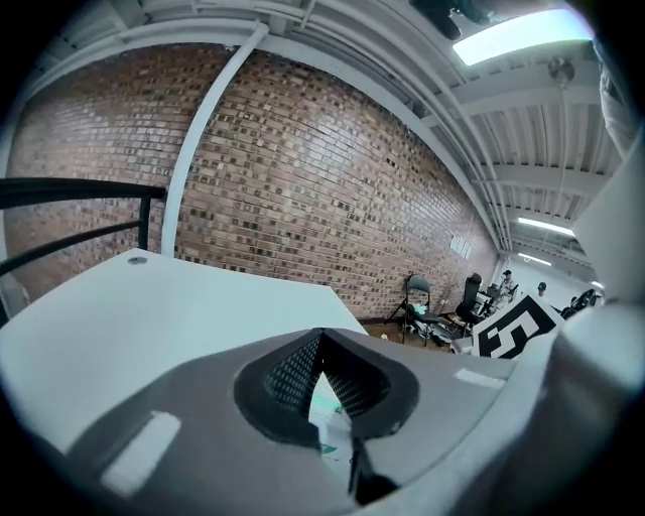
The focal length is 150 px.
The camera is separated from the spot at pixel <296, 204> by 43.9 inches.
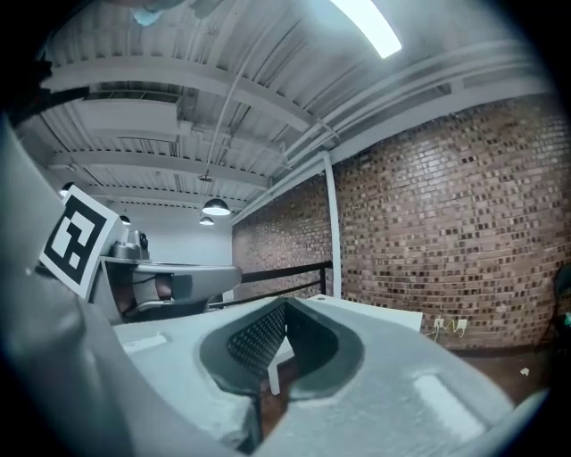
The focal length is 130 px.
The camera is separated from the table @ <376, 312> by 25.0 inches.
